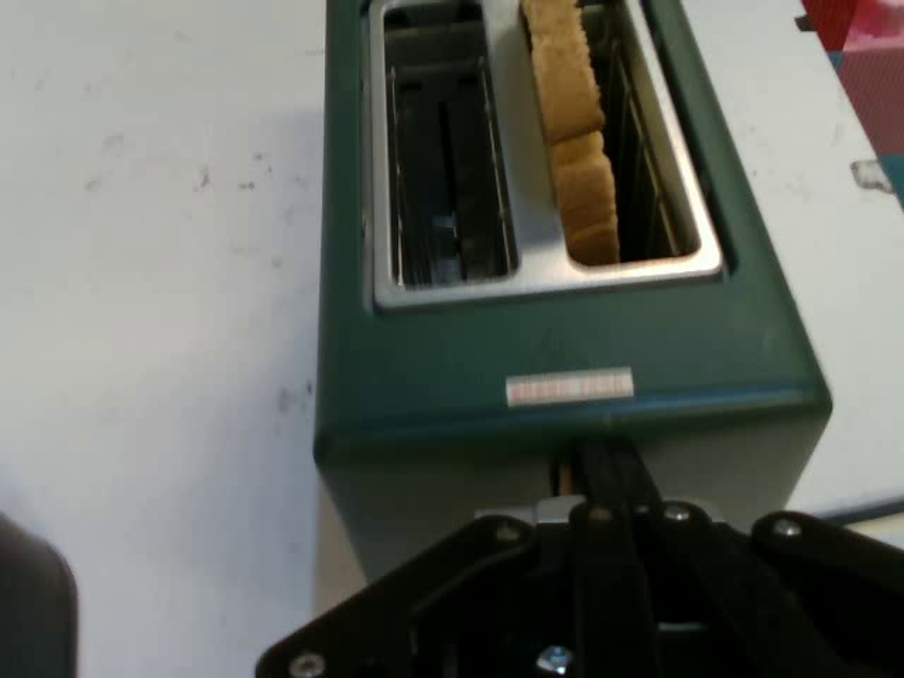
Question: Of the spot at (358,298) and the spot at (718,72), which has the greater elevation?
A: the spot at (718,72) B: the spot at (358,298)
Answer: B: the spot at (358,298)

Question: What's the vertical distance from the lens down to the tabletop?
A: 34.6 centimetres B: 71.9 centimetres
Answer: A: 34.6 centimetres

